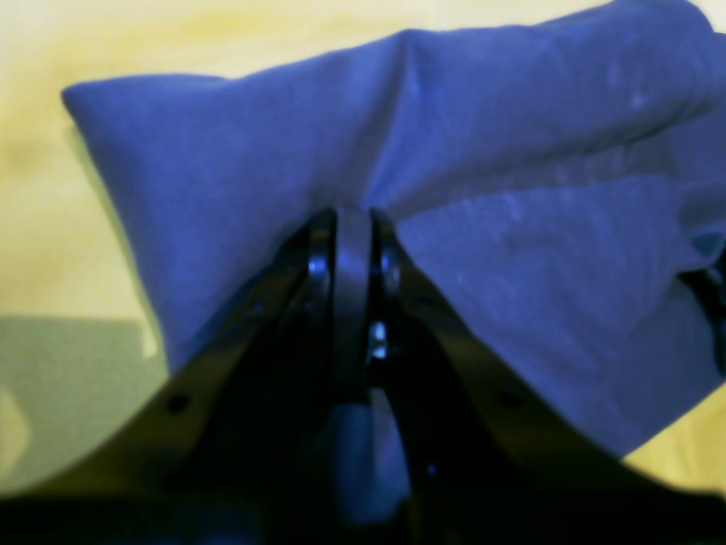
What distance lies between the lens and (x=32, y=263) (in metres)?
0.083

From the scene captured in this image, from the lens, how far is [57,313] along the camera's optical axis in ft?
0.279

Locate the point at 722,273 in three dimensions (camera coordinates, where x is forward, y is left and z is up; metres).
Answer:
(0.221, -0.187, -0.001)

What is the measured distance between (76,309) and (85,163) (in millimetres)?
33

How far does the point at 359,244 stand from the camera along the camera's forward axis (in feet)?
0.326

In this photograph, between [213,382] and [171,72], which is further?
[171,72]

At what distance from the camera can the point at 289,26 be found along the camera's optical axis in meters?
0.117

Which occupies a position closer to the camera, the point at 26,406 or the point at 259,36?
the point at 26,406

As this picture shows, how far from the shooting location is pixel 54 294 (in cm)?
8.5

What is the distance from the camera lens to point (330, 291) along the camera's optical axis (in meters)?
0.097

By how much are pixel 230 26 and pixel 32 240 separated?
0.237 ft

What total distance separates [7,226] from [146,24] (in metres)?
0.058

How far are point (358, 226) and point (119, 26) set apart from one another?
2.91 inches

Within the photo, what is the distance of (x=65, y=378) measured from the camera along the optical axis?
3.34 inches

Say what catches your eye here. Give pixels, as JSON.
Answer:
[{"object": "cloth", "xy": [532, 152]}]

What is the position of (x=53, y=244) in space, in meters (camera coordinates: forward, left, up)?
(0.085, 0.067, 0.006)

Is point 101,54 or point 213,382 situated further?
point 101,54

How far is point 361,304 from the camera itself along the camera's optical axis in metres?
0.096
